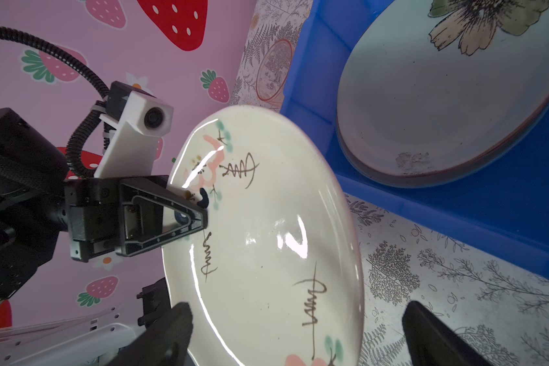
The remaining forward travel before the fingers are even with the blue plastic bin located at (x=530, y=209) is 9 cm.
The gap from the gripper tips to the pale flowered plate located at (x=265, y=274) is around 7 cm.
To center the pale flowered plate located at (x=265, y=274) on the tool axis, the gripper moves 2 cm to the left and 3 cm down.
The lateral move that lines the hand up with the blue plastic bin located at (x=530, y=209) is 19 cm to the right.
